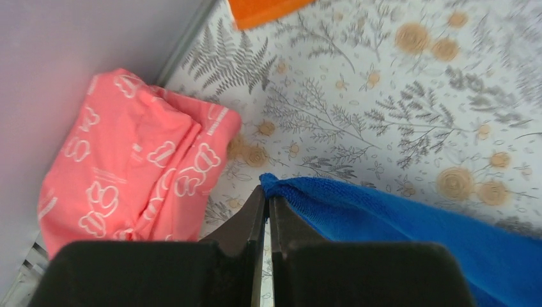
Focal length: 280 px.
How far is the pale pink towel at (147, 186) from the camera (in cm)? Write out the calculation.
Real span ≈ 17.9 cm
Edges: (60, 152), (204, 208)
Span in pixels = √((204 - 60)² + (208 - 152)²) = 155 px
Depth = focal length × real span / span in pixels = 280 × 17.9 / 155 = 32.3 cm
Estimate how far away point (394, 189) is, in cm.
32.7
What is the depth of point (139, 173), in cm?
29.8
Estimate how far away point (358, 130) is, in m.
0.34
